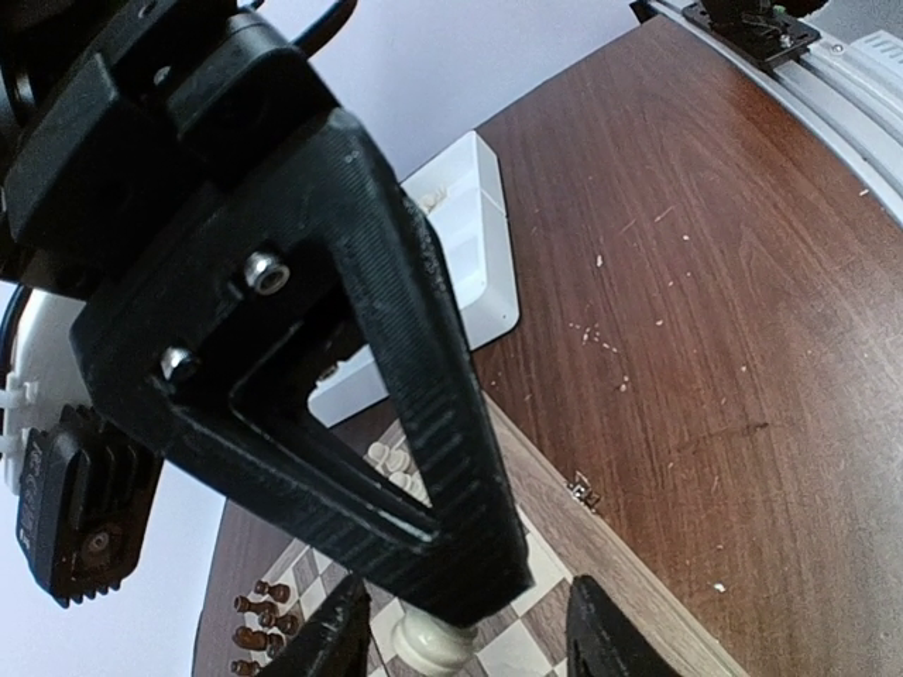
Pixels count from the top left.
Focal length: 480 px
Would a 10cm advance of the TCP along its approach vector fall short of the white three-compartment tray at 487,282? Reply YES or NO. YES
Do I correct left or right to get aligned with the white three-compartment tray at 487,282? Right for the white three-compartment tray at 487,282.
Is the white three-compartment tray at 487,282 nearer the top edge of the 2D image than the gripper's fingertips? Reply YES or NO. YES.
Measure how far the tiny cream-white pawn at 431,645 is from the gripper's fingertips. The gap is 2.2cm.
